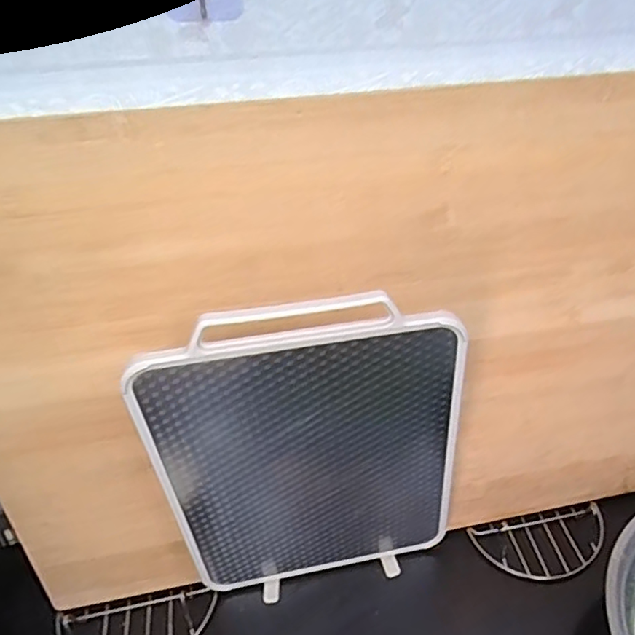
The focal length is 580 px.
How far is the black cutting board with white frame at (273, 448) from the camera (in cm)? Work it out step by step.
Edges: (121, 385), (463, 385)
True size ≈ 34.0 cm
Size in pixels = 463 - 121 = 342 px
Distance from the camera = focal length × true size / size in pixels = 580 × 34.0 / 342 = 57.7 cm
